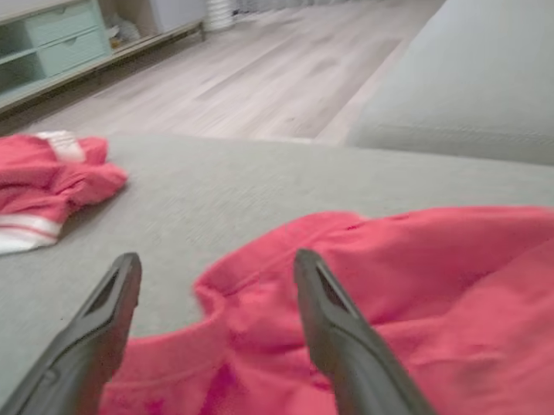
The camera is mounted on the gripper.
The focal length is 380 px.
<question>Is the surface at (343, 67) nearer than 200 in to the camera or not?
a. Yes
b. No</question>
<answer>a</answer>
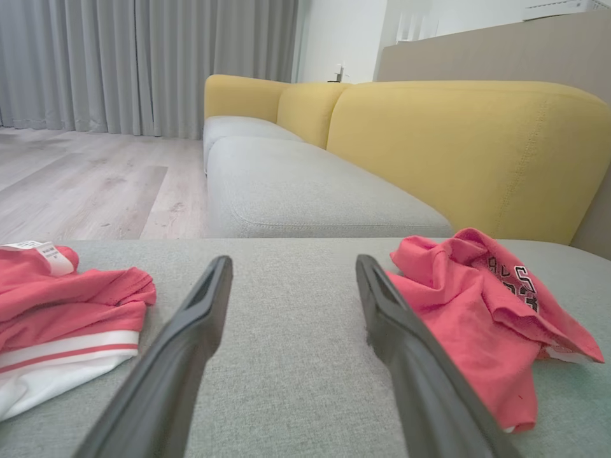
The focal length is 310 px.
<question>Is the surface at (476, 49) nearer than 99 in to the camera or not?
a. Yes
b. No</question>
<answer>a</answer>
